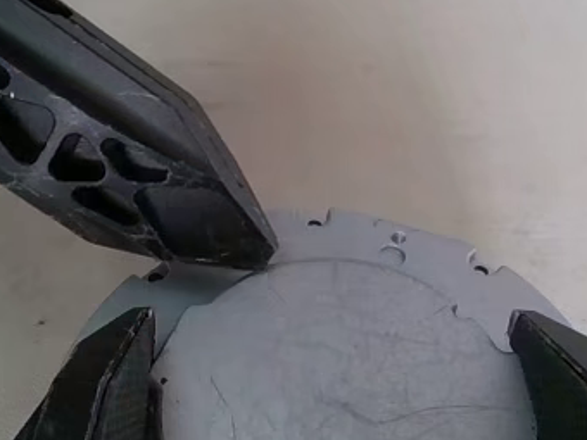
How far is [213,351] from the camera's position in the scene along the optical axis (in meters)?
0.10

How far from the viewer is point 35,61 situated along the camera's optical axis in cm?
9.9

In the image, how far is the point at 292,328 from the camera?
10.1cm

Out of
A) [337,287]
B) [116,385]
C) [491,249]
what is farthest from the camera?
[491,249]

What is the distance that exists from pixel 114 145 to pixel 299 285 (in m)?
0.04

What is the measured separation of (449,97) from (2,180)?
5.02 inches

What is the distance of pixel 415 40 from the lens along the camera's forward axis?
8.28 inches

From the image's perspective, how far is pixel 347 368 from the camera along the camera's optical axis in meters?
0.10

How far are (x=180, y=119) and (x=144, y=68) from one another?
0.036ft

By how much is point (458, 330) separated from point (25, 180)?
0.232 feet

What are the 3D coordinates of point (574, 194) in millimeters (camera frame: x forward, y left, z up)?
(170, -69, 6)

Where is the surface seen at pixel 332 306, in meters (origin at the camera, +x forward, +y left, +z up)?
(0.105, -0.006, -0.013)

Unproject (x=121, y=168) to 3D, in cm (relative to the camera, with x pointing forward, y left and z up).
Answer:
(10.4, 2.7, 0.8)

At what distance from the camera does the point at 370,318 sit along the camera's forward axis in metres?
0.10

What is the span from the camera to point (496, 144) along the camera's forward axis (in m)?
0.18

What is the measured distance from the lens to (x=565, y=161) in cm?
17.8

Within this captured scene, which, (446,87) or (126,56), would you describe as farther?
(446,87)

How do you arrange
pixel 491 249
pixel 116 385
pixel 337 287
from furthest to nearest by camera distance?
pixel 491 249, pixel 337 287, pixel 116 385

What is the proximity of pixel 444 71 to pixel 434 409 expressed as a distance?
0.426 ft

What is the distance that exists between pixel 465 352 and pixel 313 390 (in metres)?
0.02

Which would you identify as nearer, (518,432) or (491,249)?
(518,432)

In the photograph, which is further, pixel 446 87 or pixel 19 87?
pixel 446 87

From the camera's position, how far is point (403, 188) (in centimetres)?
16.6
